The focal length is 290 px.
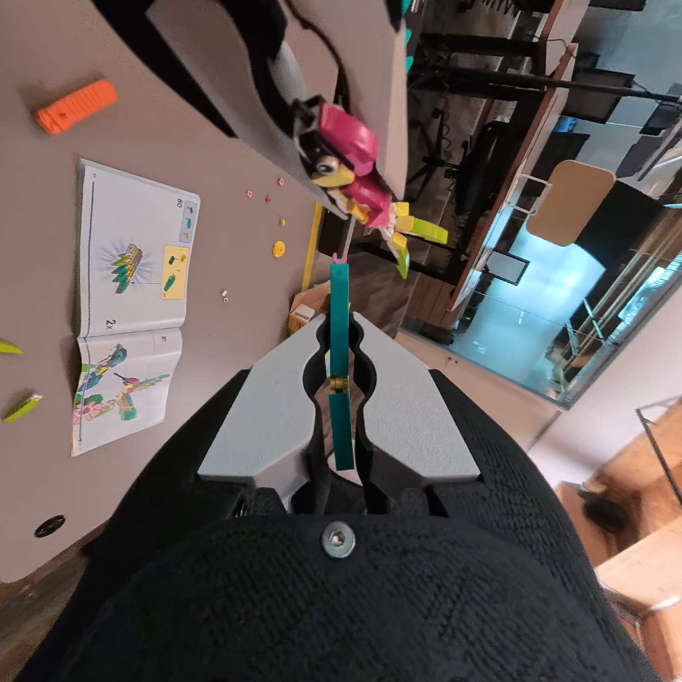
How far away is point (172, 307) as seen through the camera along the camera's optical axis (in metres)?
0.42

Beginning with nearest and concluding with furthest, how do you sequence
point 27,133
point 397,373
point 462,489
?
1. point 462,489
2. point 397,373
3. point 27,133

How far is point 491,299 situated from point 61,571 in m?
4.29

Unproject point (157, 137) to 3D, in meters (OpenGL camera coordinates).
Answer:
(-0.205, 0.228, -0.320)

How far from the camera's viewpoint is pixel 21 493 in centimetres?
37.2

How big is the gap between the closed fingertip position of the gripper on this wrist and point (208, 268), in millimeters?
377

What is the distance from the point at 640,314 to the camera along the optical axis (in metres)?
2.99

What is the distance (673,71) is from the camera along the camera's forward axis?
2.34m

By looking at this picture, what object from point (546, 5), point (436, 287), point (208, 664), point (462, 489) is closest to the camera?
point (208, 664)

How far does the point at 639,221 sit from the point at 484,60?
2401 millimetres

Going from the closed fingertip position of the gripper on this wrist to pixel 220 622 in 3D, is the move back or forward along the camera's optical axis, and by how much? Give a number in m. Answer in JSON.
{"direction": "back", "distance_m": 0.112}

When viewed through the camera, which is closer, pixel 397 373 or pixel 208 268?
pixel 397 373

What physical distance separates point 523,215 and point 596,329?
5.155 ft

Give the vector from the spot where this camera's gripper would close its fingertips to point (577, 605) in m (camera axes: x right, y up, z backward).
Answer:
(0.037, -0.055, 0.109)

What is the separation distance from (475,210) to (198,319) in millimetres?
1606

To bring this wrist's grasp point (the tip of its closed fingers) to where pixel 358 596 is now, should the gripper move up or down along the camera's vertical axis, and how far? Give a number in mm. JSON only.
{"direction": "down", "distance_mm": 52}

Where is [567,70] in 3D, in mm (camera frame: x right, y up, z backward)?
(952, 1138, -1205)

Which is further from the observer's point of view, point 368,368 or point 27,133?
point 27,133

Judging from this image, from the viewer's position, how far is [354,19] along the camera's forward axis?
0.281ft

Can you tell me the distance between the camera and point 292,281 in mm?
643

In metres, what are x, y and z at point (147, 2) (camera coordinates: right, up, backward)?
(-0.060, 0.105, -0.089)

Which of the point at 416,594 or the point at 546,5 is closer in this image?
the point at 416,594

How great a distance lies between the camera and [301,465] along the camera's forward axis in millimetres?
70

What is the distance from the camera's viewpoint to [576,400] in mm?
3457

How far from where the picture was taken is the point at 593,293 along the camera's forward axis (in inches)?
128.23

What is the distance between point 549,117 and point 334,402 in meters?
1.99

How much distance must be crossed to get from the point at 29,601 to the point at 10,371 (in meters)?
1.75
